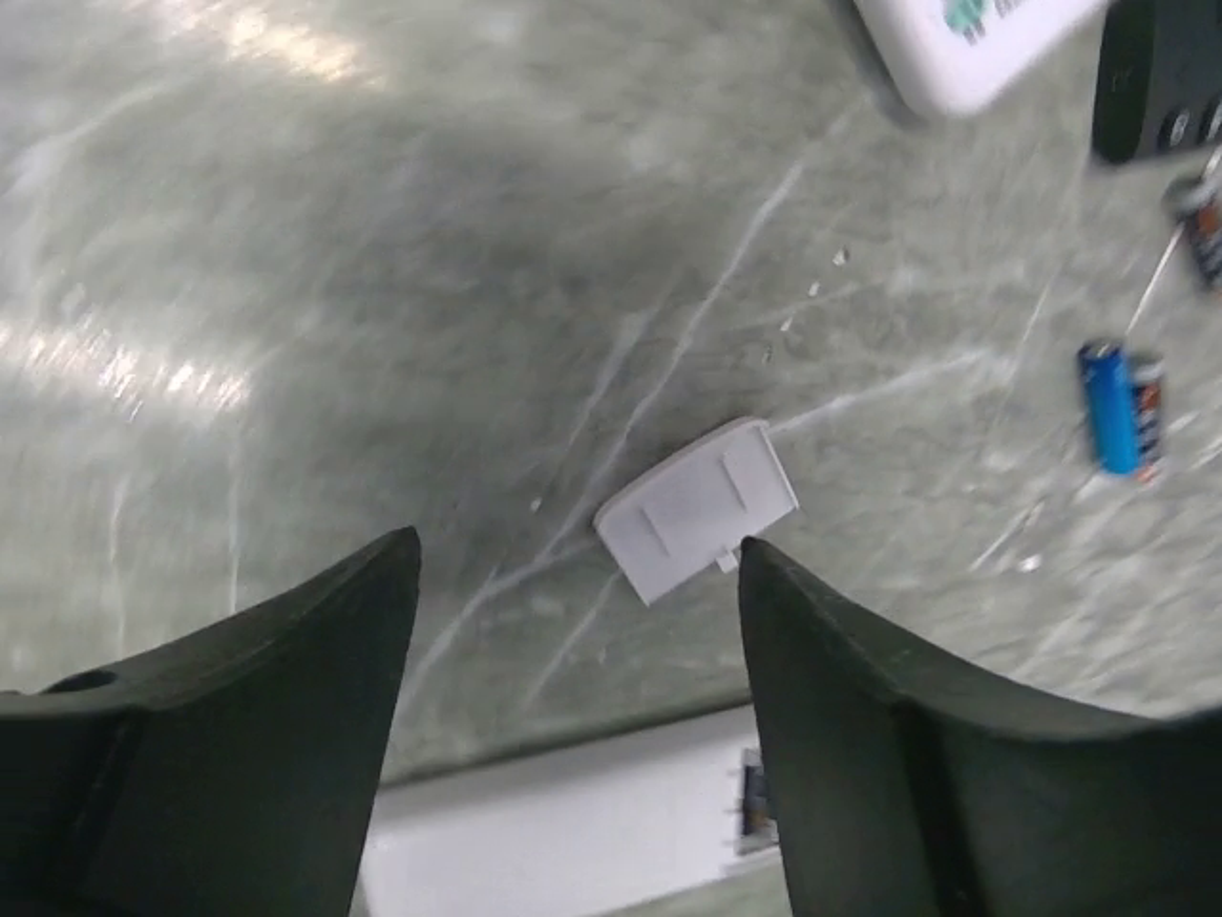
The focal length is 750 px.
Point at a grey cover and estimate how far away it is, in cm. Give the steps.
Pixel: (697, 507)
Endpoints: (619, 564), (778, 458)
Span in the image = √((778 − 619)² + (564 − 458)²) = 191 px
True span ≈ 5.0 cm
Distance = focal length × true span / span in the image = 750 × 5.0 / 191 = 19.6 cm
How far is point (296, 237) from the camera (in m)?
0.15
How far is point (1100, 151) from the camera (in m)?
0.19
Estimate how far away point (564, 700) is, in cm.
20.5
